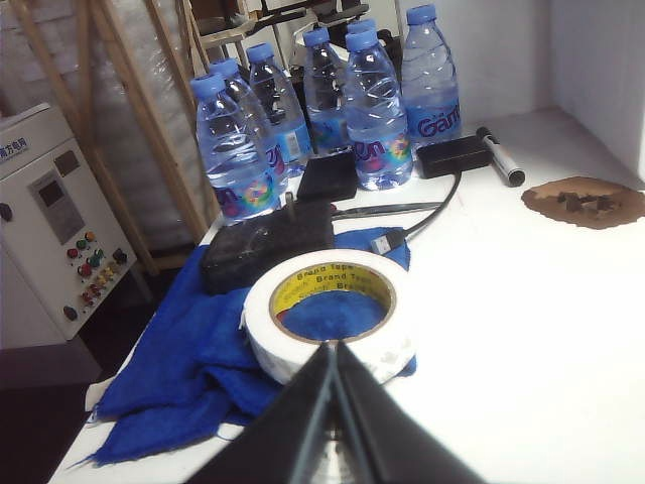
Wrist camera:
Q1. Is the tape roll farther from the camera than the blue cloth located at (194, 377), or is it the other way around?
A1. The blue cloth.

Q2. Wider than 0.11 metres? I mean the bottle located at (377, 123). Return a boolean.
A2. False

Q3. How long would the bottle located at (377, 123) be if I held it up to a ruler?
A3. 0.167 metres.

